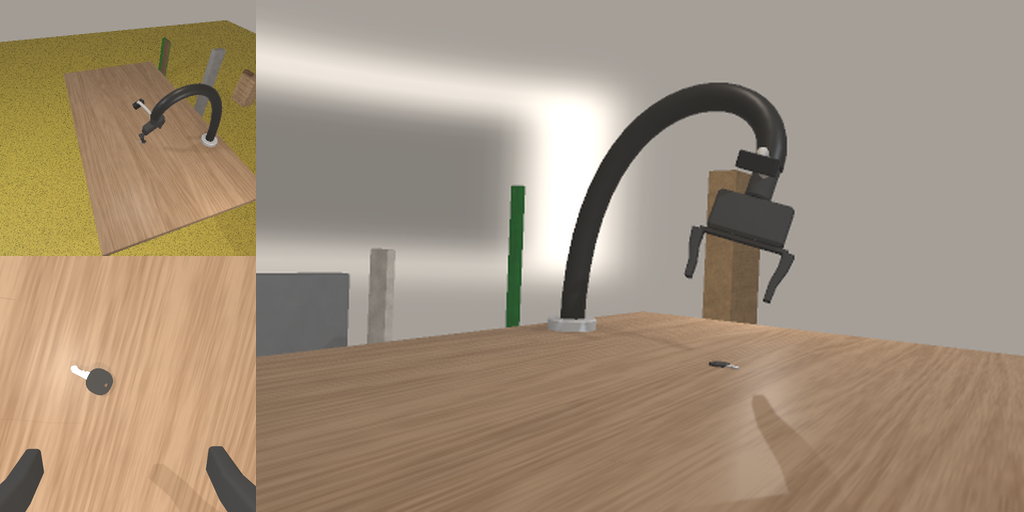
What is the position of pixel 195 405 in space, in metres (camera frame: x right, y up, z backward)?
(0.078, -0.025, -0.290)

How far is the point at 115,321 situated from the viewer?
25.9cm

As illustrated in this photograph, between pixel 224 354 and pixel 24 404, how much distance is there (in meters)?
0.23

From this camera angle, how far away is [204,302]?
11.16 inches

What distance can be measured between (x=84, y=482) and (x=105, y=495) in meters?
0.03

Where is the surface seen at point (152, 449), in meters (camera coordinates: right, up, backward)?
(0.028, -0.073, -0.280)

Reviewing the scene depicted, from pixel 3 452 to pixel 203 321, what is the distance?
0.25 meters

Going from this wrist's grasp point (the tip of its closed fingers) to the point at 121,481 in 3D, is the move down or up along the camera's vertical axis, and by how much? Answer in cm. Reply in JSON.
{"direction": "down", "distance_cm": 5.6}

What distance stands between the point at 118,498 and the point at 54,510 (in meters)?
0.07

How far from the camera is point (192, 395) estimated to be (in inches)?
11.35

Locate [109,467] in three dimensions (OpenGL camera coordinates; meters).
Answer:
(-0.020, -0.089, -0.269)

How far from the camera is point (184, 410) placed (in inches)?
11.29

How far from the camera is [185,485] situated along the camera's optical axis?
0.965ft

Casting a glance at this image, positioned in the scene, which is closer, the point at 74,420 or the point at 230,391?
the point at 74,420

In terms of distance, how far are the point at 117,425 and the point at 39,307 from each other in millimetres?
141

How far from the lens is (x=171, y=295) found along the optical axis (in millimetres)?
273

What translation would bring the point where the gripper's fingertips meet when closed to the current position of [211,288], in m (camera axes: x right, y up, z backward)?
(0.097, 0.159, -0.120)

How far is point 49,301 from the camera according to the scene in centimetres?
24.2

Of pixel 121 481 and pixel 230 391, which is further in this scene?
pixel 230 391

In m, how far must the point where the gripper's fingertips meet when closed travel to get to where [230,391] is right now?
0.19

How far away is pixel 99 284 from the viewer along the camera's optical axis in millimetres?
252

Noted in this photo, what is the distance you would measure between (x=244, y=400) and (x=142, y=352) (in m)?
0.14

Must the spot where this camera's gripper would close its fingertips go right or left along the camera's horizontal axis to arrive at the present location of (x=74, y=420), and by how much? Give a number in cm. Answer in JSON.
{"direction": "left", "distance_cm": 5.2}

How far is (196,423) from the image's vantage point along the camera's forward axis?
11.50 inches
